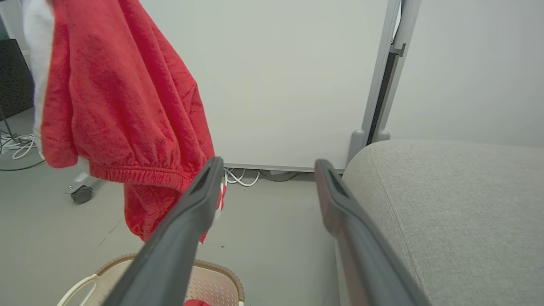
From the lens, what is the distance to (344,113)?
0.720 m

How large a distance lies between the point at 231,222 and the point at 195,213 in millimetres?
683

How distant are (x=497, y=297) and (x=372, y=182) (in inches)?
8.37

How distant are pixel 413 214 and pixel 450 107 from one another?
1.838ft

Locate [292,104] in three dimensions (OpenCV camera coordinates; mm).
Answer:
(65, -150, 719)

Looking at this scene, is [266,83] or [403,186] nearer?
[403,186]

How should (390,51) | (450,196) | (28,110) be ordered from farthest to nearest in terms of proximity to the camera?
(28,110)
(390,51)
(450,196)

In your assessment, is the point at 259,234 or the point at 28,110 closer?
the point at 259,234

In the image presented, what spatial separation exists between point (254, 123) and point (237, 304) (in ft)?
1.706

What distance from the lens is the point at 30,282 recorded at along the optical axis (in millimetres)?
540

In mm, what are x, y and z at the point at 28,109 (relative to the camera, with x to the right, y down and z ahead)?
(-1758, -314, 1574)

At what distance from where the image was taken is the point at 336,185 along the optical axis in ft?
0.291

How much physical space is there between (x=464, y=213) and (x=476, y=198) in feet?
0.133

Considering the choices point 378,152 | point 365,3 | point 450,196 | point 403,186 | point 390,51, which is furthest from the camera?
point 390,51

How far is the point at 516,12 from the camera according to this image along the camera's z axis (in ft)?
1.717

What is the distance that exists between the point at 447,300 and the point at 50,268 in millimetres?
854

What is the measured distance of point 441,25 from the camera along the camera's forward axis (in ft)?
1.854

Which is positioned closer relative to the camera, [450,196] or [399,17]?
[450,196]

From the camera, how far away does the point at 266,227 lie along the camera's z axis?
708 millimetres

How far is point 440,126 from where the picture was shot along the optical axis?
70.9cm

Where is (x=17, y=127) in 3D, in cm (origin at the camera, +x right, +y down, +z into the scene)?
(-156.2, -15.6, 132.5)

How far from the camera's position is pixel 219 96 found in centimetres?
72.7

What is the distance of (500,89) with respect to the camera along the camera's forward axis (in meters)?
0.626
